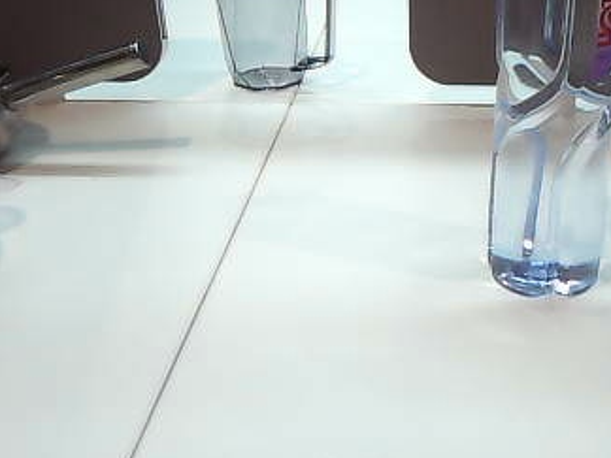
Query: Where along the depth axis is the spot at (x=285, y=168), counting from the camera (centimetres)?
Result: 61.5 cm
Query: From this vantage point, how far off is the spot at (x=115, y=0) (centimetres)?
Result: 69.3 cm
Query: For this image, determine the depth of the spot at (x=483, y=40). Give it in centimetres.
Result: 66.9 cm
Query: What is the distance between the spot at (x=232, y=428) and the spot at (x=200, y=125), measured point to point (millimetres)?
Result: 365 mm
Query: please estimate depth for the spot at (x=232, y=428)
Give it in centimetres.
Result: 38.0 cm
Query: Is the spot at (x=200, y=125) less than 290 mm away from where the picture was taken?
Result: No
